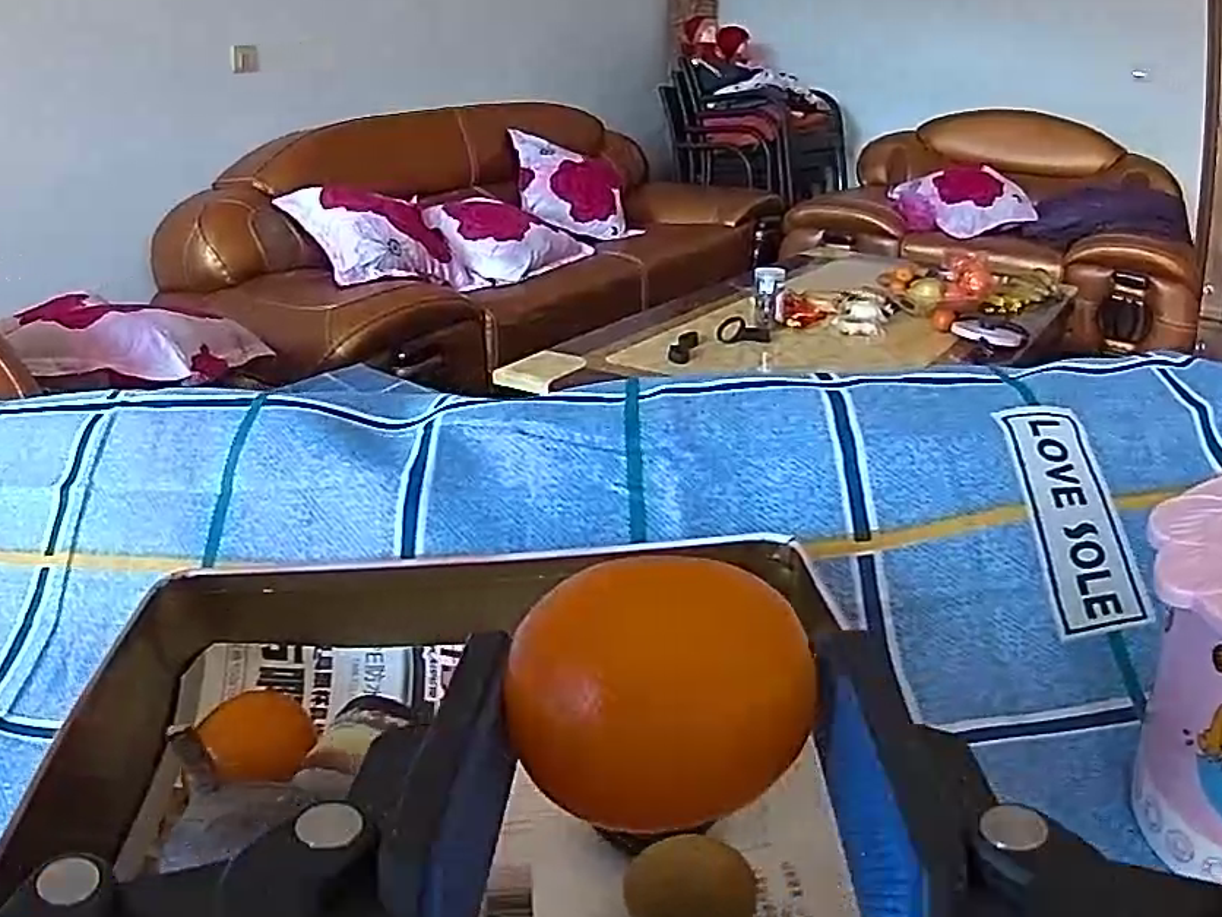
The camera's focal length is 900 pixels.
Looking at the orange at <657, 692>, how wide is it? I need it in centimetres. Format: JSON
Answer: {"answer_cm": 4}
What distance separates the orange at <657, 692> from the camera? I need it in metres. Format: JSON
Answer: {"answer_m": 0.10}
